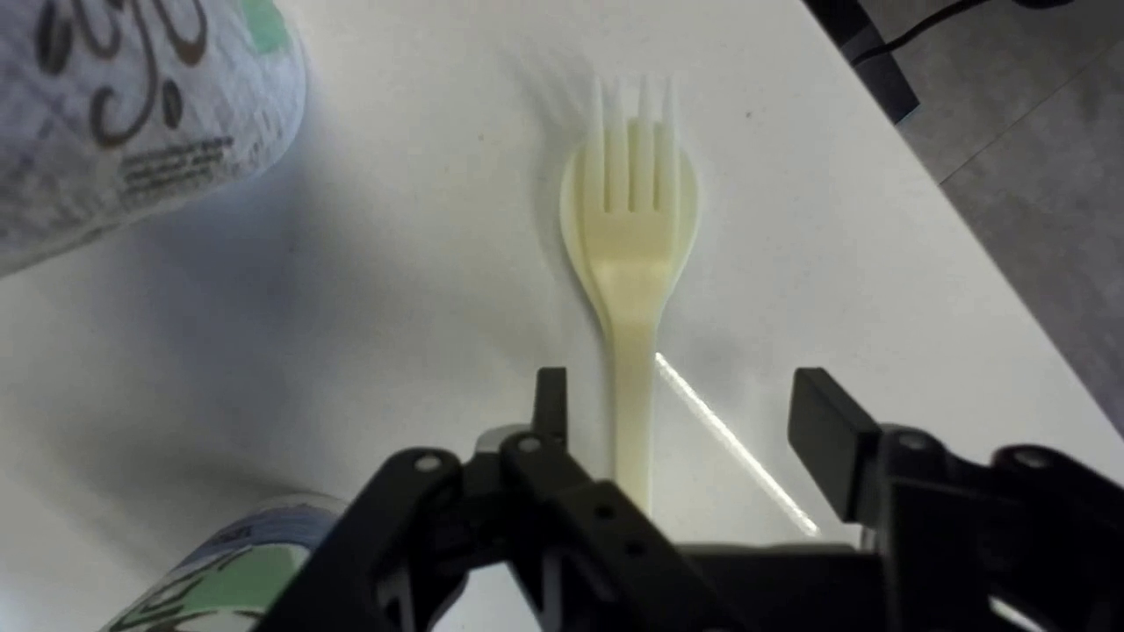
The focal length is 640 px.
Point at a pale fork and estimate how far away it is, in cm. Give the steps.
Location: (631, 295)
Edges: (610, 444), (637, 86)
Apparent size = √((637 - 610)² + (444 - 86)²) = 359 px
True size ≈ 10.1 cm
Distance from the camera = focal length × true size / apparent size = 640 × 10.1 / 359 = 18.0 cm
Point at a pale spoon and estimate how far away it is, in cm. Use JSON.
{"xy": [689, 197], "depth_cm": 17.0}
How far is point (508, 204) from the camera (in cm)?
17.2
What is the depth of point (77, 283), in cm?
17.9
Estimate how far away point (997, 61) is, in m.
0.974
